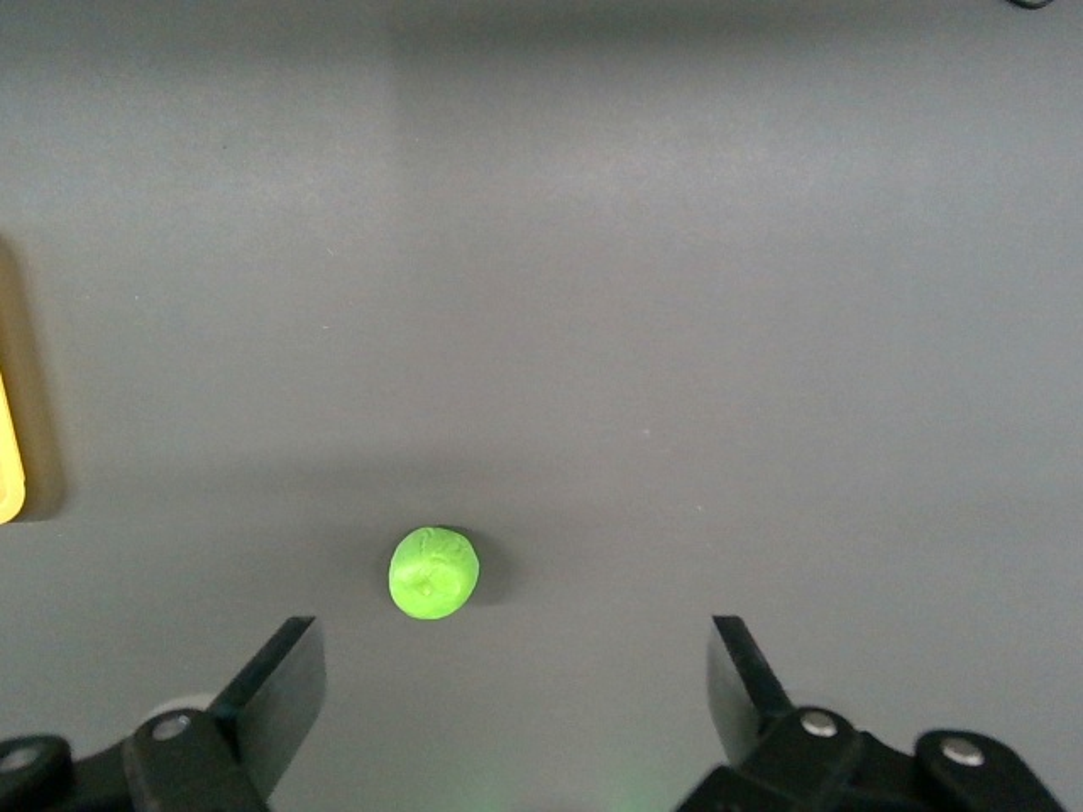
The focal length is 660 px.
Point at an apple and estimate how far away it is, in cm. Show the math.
Location: (434, 572)
Edges: (434, 526), (434, 619)
Span in the image = 619 - 526 = 93 px
Physical span ≈ 7.9 cm
Distance = focal length * physical span / span in the image = 660 * 7.9 / 93 = 56.1 cm
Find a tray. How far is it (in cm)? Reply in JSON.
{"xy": [9, 457], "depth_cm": 56.2}
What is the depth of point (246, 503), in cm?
59.5
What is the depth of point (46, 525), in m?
0.602
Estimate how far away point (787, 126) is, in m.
0.518
